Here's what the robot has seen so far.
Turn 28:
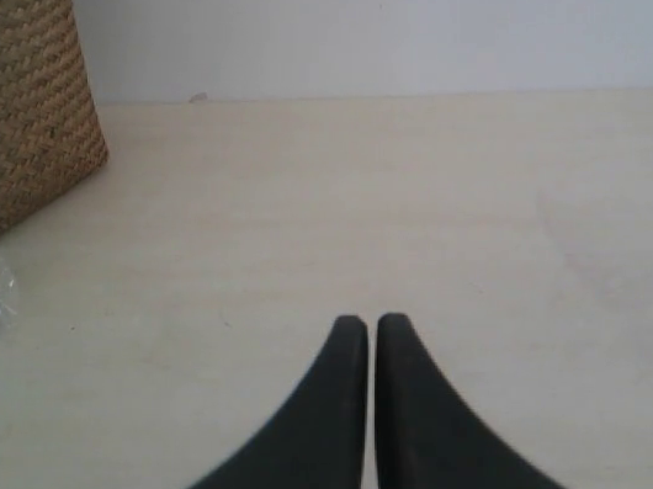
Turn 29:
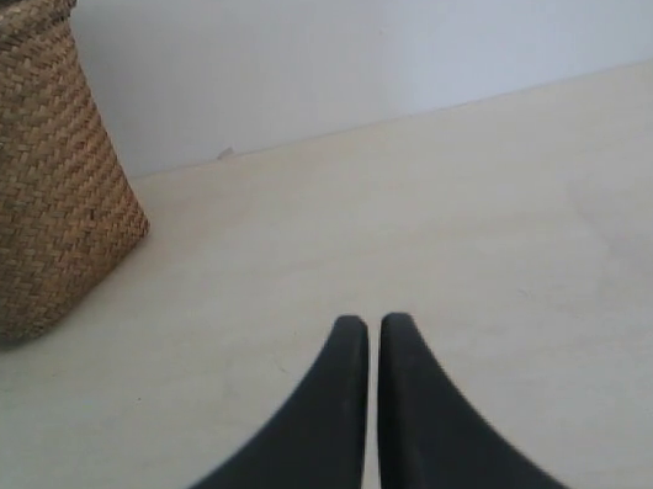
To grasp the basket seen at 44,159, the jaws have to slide left.
